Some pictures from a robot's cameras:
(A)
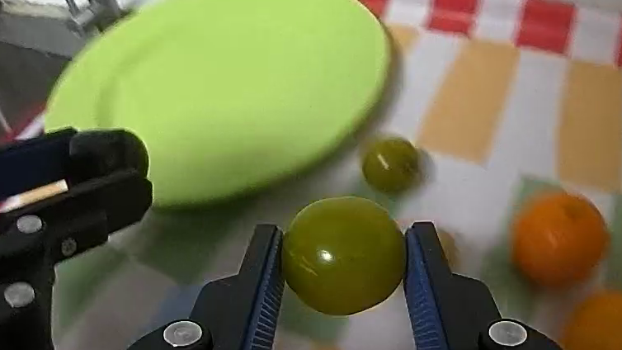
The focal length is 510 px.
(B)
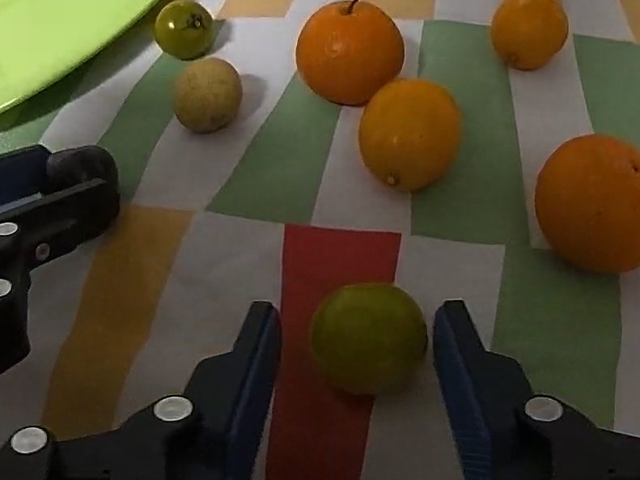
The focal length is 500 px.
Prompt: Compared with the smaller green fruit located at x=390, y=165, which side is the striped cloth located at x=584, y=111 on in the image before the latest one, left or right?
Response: right

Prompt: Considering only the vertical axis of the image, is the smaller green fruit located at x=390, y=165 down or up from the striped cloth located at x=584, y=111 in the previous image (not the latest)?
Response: down

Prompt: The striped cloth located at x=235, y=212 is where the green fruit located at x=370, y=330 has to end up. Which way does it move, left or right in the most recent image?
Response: left

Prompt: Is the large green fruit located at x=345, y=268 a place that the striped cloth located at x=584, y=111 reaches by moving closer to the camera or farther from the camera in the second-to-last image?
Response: closer

